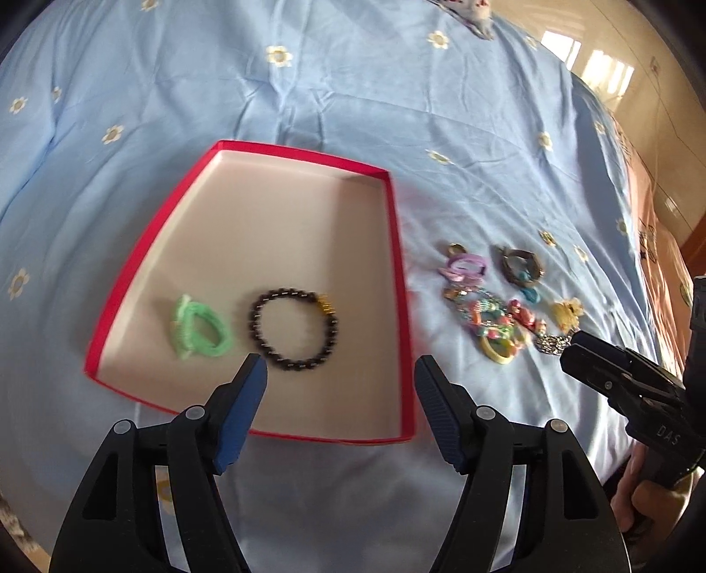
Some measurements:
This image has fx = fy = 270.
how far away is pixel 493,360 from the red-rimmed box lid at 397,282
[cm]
about 11.0 cm
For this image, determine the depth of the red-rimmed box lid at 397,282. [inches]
about 8.6 in
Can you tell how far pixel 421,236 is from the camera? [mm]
about 286 mm
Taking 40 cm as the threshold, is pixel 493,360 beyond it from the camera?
no
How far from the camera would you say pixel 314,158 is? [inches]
about 11.4 in
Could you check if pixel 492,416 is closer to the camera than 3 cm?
no
